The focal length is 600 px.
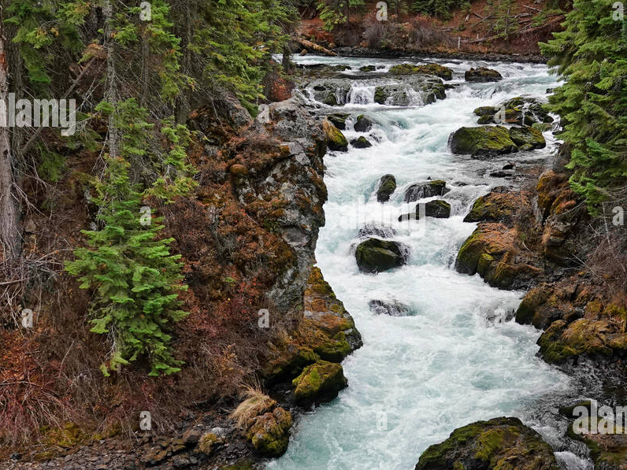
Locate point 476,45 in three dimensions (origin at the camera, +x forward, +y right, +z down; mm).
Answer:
(50333, 13985, -16252)

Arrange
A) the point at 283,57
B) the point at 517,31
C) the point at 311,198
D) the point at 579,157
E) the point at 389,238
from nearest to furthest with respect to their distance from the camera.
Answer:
1. the point at 579,157
2. the point at 311,198
3. the point at 389,238
4. the point at 283,57
5. the point at 517,31

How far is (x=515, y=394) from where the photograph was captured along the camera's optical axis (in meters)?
14.0

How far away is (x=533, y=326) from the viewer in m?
17.1

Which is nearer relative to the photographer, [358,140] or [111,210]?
[111,210]

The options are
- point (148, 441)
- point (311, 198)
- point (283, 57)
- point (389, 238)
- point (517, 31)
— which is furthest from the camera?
point (517, 31)

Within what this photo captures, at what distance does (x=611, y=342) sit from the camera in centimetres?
1460

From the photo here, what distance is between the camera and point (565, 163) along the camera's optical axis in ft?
64.7

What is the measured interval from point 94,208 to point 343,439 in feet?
25.2

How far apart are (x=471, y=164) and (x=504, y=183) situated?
8.94 feet

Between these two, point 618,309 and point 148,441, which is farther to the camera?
point 618,309

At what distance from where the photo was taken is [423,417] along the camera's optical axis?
44.0 feet

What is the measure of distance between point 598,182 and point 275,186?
29.3 feet

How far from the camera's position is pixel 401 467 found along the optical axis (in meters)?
11.9

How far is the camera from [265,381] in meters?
14.4

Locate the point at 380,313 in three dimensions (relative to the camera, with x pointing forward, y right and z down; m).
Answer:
(18.39, 2.10, 2.46)

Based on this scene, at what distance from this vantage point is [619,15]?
1426 centimetres

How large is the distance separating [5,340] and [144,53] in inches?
264

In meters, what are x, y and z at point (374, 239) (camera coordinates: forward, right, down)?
(20.85, 2.18, 0.17)

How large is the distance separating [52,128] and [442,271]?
12.5 metres

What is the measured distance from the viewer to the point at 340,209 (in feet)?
76.2

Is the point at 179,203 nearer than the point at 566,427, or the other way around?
the point at 566,427

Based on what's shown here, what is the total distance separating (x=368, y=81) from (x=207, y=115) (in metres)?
20.5
